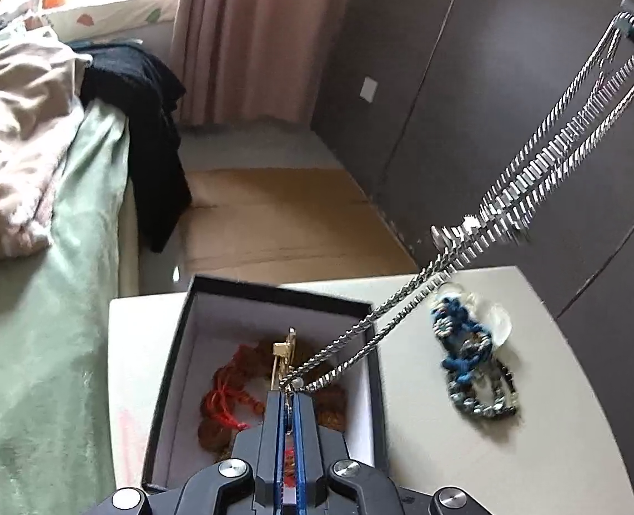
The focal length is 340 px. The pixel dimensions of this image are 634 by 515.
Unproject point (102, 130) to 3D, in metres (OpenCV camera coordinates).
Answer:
(-0.304, -0.202, 0.406)

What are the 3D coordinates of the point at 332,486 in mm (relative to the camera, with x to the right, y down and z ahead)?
(5, 52, 66)

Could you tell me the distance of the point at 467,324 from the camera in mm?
267

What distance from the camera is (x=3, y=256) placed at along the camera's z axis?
0.193 m

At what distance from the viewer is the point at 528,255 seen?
2.256 feet

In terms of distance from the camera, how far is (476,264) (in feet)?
2.749

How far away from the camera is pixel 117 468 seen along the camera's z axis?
13.3 cm

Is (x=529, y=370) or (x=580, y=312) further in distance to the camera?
(x=580, y=312)

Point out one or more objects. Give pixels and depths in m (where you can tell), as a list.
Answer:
- silver link-chain necklace [556, 171]
- white tabletop [534, 454]: 0.204 m

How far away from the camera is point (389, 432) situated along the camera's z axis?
7.70 inches

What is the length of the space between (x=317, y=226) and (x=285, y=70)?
0.794 meters

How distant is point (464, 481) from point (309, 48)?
1.536 meters

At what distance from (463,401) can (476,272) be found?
16.8 cm

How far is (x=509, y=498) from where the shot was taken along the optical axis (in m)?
0.173

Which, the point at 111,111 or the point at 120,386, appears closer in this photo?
the point at 120,386

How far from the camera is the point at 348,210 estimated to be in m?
1.186

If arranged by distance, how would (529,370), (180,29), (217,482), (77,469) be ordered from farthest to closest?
1. (180,29)
2. (529,370)
3. (77,469)
4. (217,482)

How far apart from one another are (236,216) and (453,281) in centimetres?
80.7
